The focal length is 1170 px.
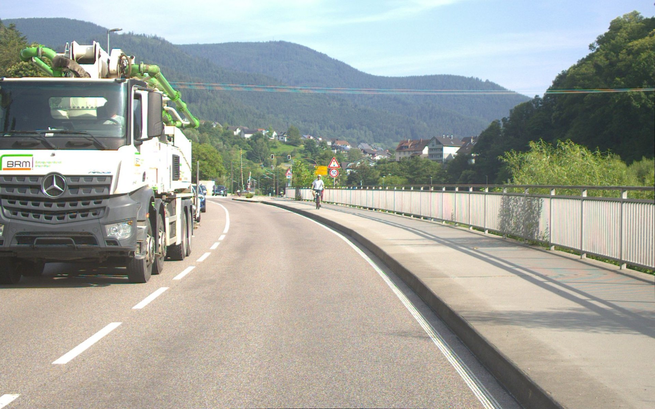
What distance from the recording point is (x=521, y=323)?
11.1 meters

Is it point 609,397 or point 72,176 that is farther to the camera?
point 72,176

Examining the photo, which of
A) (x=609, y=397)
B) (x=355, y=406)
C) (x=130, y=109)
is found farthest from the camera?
(x=130, y=109)

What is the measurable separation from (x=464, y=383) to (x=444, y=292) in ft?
17.4

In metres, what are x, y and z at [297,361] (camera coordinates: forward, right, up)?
(10.08, -0.24, -1.38)

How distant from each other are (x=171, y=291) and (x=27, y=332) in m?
4.61

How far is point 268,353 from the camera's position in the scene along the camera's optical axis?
418 inches

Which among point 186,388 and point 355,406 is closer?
point 355,406

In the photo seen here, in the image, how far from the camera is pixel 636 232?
1659 centimetres

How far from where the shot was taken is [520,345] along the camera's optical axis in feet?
31.6

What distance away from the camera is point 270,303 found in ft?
49.2

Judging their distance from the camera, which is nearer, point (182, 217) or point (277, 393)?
point (277, 393)

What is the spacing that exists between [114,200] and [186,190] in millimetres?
4793

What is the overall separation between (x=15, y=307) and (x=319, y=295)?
4046mm

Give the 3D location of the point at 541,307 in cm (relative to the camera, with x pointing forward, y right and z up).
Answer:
(1242, 230, -113)

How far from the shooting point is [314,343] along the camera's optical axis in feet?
37.0

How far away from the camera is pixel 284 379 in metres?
9.18

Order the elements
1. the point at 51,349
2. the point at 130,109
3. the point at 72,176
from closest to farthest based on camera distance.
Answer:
1. the point at 51,349
2. the point at 72,176
3. the point at 130,109

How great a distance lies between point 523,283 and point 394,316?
2.72 m

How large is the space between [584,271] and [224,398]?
960 centimetres

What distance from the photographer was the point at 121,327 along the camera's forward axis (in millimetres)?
12615

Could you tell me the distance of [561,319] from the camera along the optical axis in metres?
11.5

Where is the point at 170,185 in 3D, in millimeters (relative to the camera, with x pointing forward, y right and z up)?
(19927, -2636, 250)
